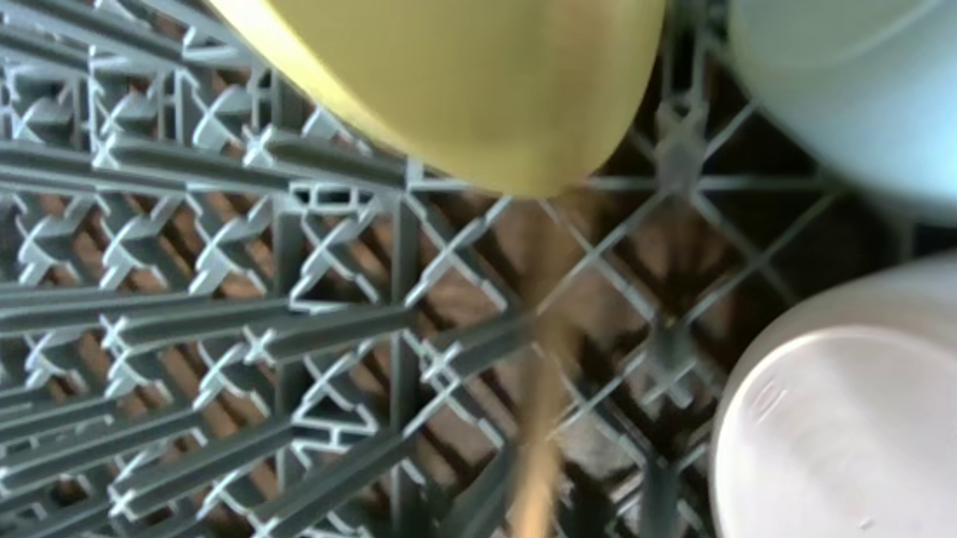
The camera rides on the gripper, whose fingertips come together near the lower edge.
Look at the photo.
1. State the lateral offset of the plate at [465, 70] with respect to the gripper tips.
left: 0.6cm
2. Looking down the gripper's axis, how far ahead of the tips is the chopstick at [536, 470]?
around 9.4cm
3. distance left right from fingers to the chopstick at [536, 470]?
right: 1.2cm
